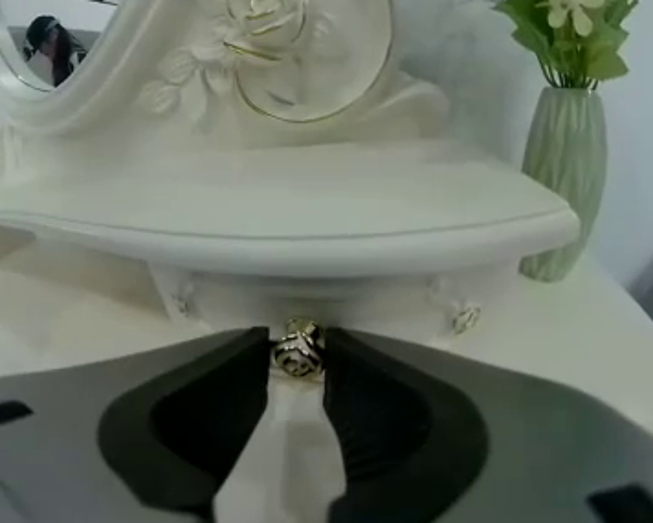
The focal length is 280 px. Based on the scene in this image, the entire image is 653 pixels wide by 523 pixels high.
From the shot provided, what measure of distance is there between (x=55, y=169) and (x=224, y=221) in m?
0.329

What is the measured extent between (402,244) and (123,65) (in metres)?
0.247

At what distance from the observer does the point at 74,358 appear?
15.3cm

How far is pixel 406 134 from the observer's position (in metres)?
0.172

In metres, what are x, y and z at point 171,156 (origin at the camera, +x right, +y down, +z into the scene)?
(-0.136, -0.087, 0.207)

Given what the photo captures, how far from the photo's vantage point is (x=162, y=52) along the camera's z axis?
15.1cm

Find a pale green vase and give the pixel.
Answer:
(565, 175)

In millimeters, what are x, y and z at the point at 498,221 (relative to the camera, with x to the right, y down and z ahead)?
(51, -10, 76)

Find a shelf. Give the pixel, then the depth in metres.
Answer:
(252, 215), 0.091 metres

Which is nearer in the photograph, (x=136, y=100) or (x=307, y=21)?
(x=307, y=21)

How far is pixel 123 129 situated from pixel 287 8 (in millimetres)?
188

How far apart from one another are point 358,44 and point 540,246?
0.495ft

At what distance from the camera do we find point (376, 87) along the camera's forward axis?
0.500 feet

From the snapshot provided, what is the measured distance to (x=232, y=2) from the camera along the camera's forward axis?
0.119 m

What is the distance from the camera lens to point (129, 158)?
0.695 feet

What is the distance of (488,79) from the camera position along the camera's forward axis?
0.175 metres

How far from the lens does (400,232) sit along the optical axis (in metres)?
0.076

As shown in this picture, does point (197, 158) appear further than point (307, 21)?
Yes

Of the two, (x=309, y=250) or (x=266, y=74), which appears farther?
(x=266, y=74)
